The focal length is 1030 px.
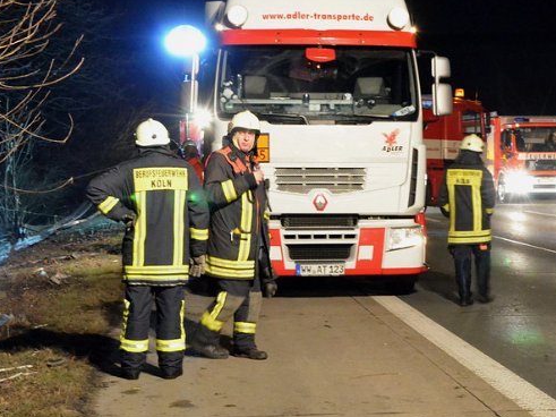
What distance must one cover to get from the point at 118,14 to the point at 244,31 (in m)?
16.9

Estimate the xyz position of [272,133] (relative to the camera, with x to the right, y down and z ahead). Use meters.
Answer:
(-0.06, -0.82, 11.23)

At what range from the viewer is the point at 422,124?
11593mm

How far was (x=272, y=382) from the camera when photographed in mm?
7371

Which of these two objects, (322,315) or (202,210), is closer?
(202,210)

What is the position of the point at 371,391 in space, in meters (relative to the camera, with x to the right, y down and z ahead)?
(0.64, 1.25, 6.99)

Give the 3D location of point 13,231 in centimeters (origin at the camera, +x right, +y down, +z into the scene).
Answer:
(-617, 54, 2446)

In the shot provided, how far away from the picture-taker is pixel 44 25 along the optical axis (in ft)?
82.9

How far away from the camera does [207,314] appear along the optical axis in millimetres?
8247

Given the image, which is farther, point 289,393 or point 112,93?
point 112,93

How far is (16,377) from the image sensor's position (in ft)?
23.7

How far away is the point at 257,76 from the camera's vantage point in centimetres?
1164

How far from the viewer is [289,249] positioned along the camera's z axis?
11.4 metres

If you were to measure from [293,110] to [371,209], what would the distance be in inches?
55.1

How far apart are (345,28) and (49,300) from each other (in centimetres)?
448

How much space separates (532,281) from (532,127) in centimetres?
2069

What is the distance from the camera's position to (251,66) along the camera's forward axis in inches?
459

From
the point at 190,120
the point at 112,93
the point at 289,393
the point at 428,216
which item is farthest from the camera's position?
the point at 112,93

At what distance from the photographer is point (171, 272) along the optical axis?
734 centimetres

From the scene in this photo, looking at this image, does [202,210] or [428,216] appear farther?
[428,216]

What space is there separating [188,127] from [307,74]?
219cm

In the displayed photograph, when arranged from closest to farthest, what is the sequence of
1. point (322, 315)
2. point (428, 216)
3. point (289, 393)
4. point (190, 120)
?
point (289, 393) → point (322, 315) → point (190, 120) → point (428, 216)

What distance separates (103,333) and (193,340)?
1.15 m
